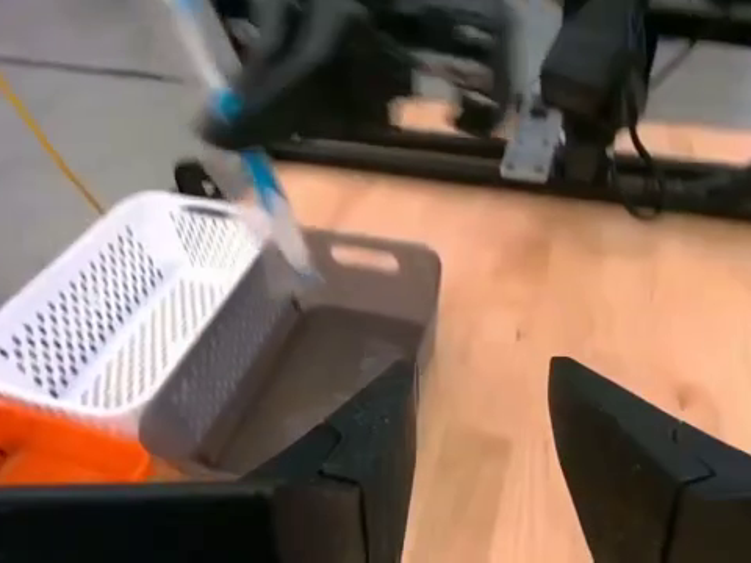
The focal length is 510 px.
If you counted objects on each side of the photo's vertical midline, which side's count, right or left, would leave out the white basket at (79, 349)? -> right
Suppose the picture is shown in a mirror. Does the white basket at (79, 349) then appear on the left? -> no
